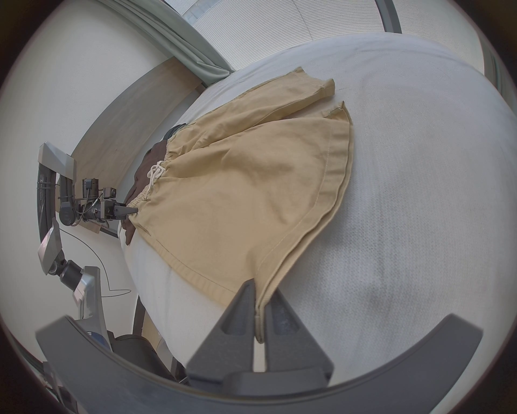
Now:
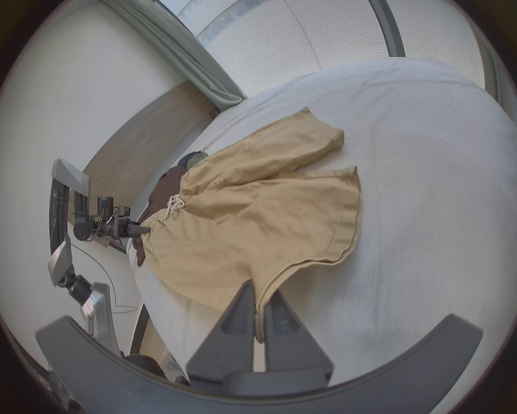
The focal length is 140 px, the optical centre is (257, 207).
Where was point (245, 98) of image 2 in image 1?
[233, 71]
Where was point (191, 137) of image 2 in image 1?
[177, 113]
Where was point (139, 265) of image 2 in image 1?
[128, 244]
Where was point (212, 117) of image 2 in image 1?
[199, 92]
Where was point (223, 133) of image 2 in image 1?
[209, 103]
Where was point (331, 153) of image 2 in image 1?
[320, 102]
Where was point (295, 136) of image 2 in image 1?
[281, 92]
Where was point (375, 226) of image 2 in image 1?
[369, 164]
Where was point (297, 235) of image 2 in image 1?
[279, 177]
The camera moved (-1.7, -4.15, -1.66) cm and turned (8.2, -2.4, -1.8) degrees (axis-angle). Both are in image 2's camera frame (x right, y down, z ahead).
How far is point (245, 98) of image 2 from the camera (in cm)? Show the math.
In image 1: (233, 71)
Lens distortion: too large to triangulate
Depth by eye: about 106.0 cm
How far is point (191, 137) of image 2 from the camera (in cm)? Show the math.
In image 1: (177, 113)
Lens distortion: too large to triangulate
Depth by eye: about 103.6 cm
